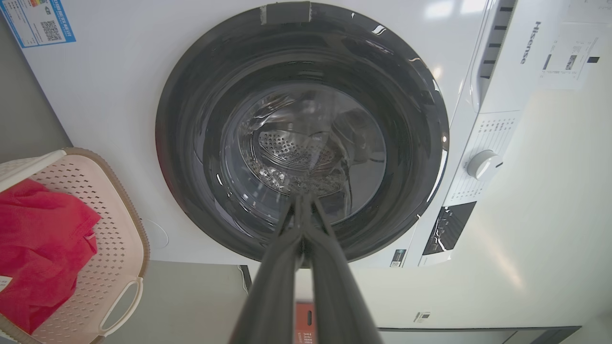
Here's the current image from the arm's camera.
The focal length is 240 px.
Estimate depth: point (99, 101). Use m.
Roughly 0.363m

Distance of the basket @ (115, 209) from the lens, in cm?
Roughly 40.4cm

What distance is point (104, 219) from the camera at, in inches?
Roughly 16.2in

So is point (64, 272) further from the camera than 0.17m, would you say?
Yes

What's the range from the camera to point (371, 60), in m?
Roughly 0.298m

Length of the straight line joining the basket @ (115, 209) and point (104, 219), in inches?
Roughly 1.4in

